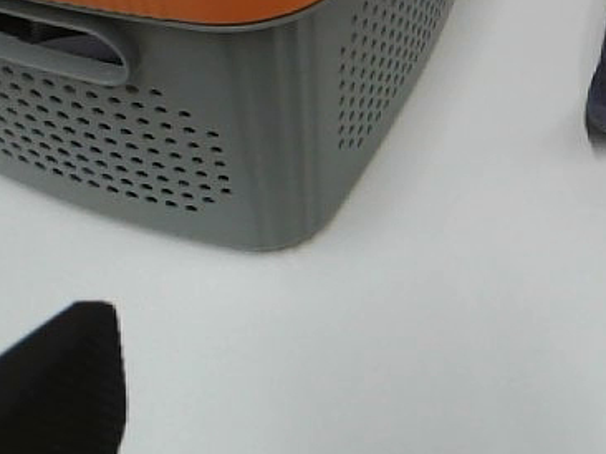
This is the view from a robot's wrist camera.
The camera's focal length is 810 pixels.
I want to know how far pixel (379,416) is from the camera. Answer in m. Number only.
0.379
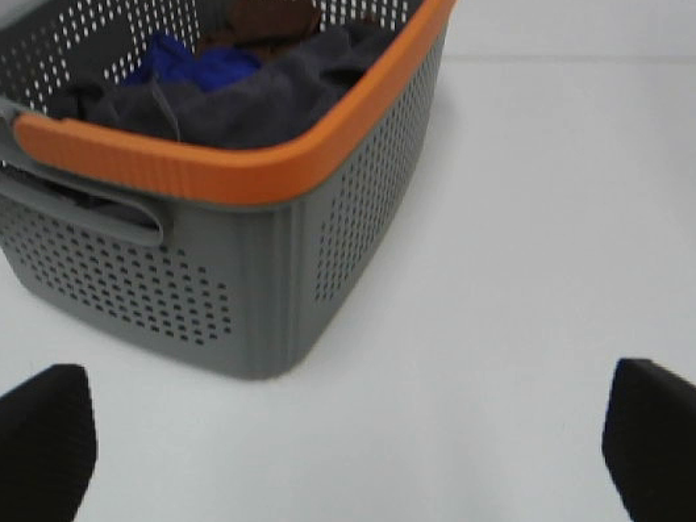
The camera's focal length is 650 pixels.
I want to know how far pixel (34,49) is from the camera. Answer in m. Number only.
0.451
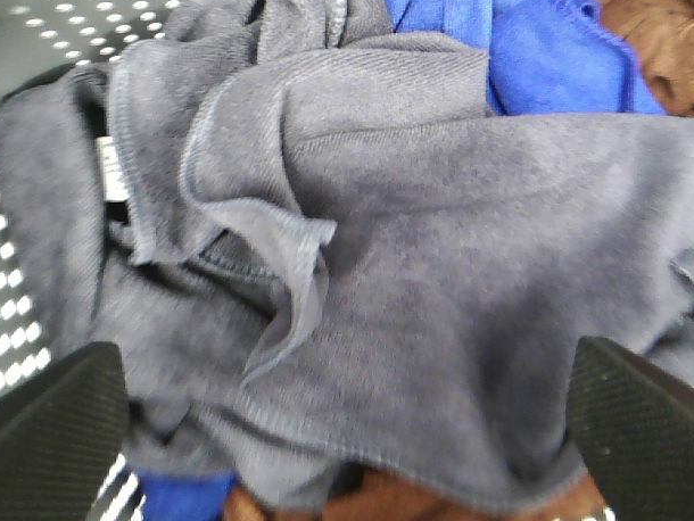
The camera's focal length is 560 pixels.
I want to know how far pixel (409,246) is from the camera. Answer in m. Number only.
0.248
